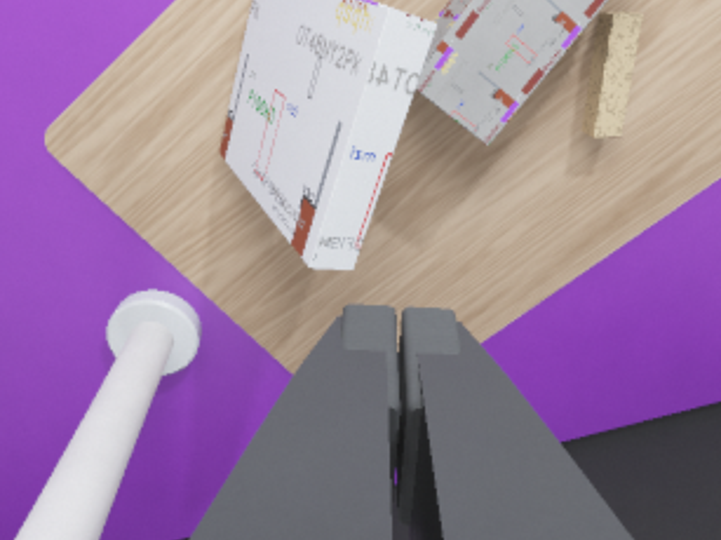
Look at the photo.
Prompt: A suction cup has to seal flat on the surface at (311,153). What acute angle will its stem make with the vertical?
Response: 66°.

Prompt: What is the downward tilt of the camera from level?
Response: 64°.

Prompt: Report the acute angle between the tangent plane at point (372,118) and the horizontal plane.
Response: 24°.

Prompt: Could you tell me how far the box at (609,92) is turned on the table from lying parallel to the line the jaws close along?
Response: 87°.

